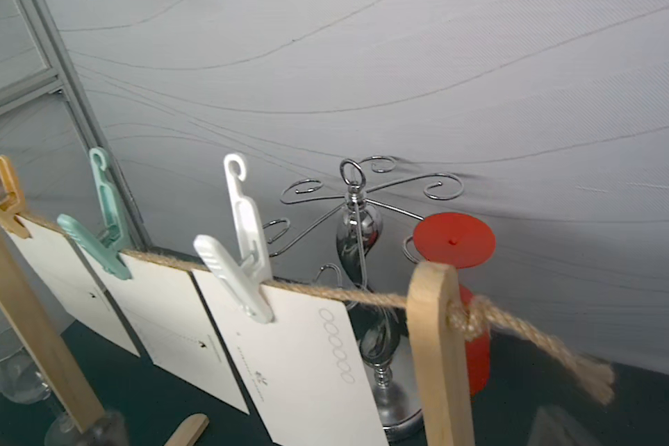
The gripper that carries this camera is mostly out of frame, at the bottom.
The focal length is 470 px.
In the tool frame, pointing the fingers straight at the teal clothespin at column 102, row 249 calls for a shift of 14.0 centimeters to the left and 8.1 centimeters down.
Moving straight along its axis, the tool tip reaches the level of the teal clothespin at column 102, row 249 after 17.7 centimeters.
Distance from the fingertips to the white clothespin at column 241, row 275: 13.1 centimeters.
